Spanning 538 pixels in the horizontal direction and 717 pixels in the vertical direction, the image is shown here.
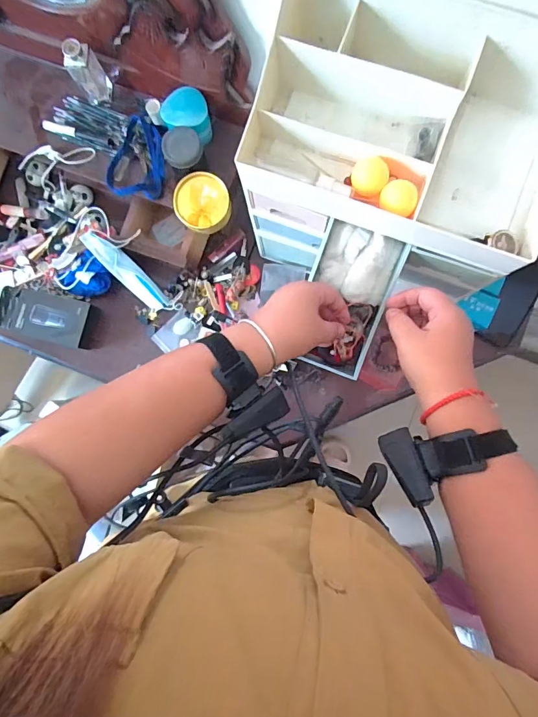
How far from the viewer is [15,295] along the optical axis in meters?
0.72

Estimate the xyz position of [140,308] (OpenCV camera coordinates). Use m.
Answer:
(-0.230, -0.089, 0.726)

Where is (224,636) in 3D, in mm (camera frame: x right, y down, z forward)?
(-18, 114, 166)

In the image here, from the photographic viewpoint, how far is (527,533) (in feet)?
1.01

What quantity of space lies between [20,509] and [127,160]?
56.2 cm

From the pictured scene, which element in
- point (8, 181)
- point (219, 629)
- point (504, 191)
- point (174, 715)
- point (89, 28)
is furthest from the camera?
point (8, 181)

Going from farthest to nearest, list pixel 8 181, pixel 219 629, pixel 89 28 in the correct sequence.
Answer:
pixel 8 181, pixel 89 28, pixel 219 629

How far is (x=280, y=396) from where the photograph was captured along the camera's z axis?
41.5 centimetres

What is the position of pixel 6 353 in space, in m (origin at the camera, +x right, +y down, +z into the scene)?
(-0.838, -0.016, 1.294)

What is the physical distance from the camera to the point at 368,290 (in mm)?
489

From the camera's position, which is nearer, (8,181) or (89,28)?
(89,28)

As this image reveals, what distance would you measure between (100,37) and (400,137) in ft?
1.60

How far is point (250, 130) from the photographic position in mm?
431

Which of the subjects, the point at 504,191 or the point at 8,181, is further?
the point at 8,181

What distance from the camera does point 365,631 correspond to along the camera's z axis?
0.19m

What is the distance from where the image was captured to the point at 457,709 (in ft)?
0.54

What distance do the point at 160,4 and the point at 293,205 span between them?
10.65 inches

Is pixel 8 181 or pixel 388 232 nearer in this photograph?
pixel 388 232

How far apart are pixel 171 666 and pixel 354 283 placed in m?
0.42

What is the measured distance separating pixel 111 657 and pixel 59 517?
15.1 centimetres

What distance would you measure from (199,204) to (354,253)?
0.865ft

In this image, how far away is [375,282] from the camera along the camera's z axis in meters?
0.49

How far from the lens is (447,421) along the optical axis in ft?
1.22
